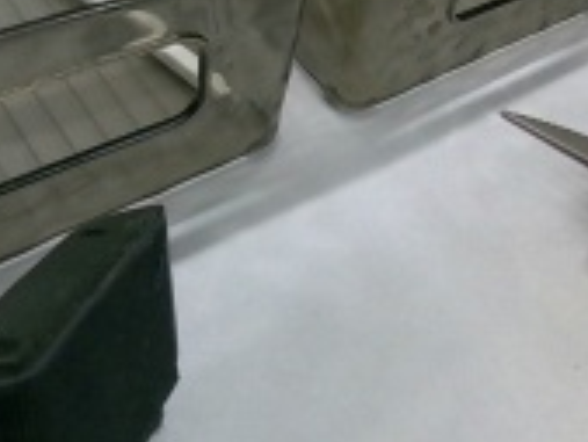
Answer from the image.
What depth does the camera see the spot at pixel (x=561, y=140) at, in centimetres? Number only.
26.6
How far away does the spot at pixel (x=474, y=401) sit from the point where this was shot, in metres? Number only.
0.206
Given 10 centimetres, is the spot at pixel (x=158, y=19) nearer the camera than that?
no
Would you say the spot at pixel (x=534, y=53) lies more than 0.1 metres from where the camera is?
yes
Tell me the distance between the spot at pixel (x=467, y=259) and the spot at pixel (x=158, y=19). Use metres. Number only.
0.119
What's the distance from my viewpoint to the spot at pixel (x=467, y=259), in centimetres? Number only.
23.3
